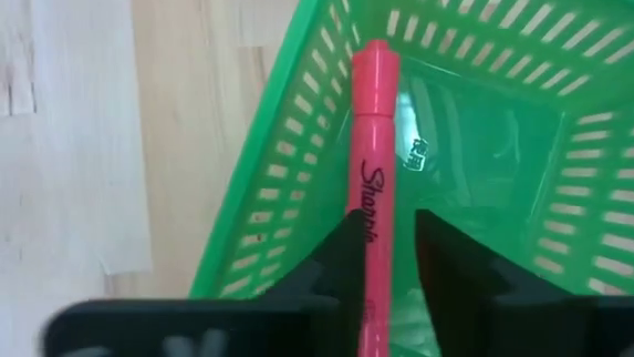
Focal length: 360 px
> Determine whether the red-pink marker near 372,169 is within 0.04 metres of the end-effector fingertips.
Yes
> Estimate the distance from the camera to the green basket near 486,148.
0.145 metres
> Tell me the sideways distance I'd have to cover to line up with the green basket.
Right by 0.042 metres
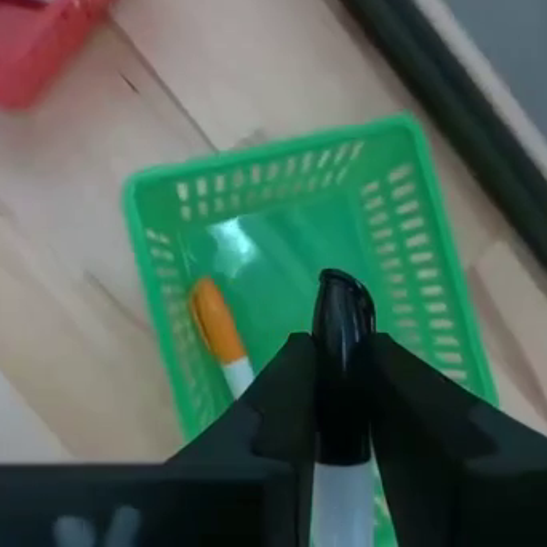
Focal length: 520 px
> Determine whether the orange-capped marker near 216,327 is within 0.07 metres of the end-effector fingertips.
No
> Estimate the distance from the camera to the black-capped marker near 339,331.
0.100 metres
> Tell me the sideways distance I'd have to cover to line up with the green basket near 418,245.
Right by 0.042 metres
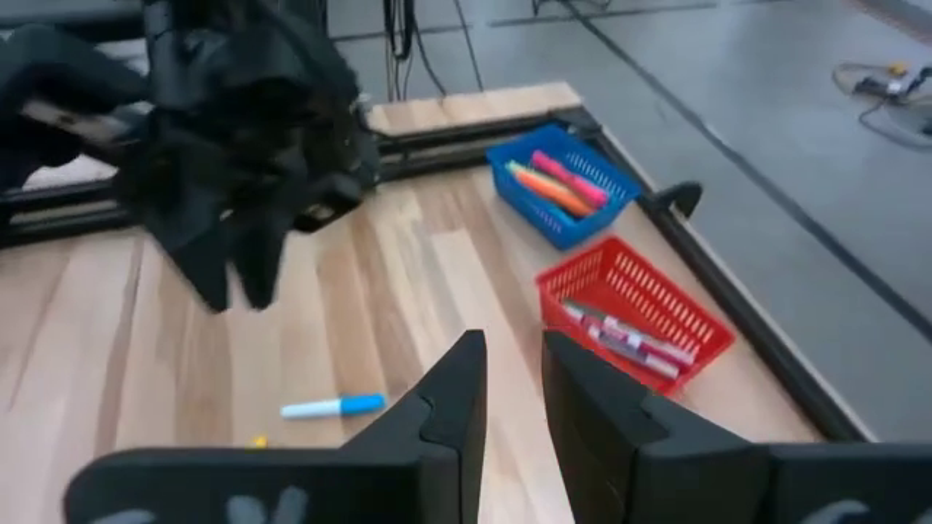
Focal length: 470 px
> Determine whether the single blue-capped marker is within 0.2 metres of the end-effector fingertips.
No
